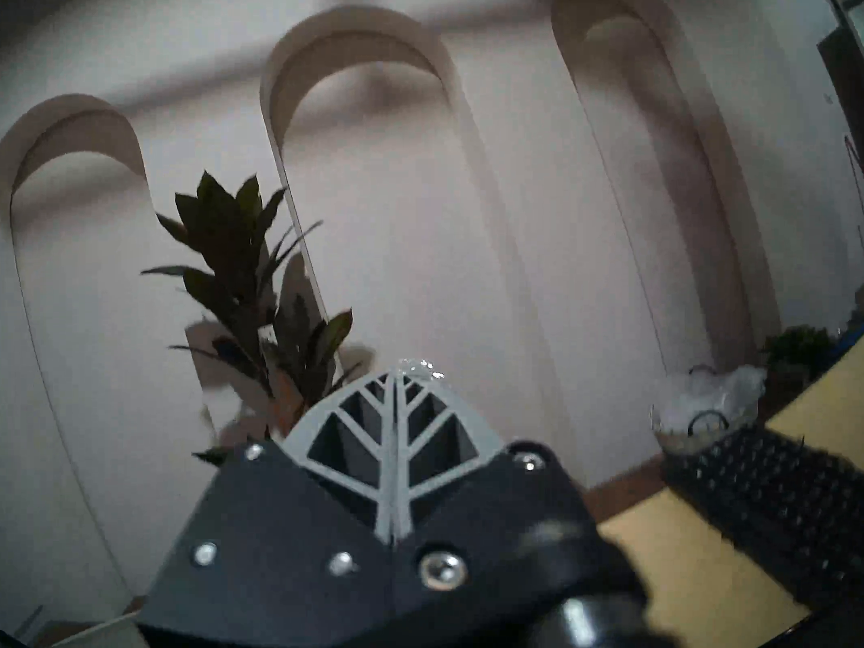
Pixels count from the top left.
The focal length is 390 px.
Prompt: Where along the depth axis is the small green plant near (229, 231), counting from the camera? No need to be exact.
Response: ~1141 mm.

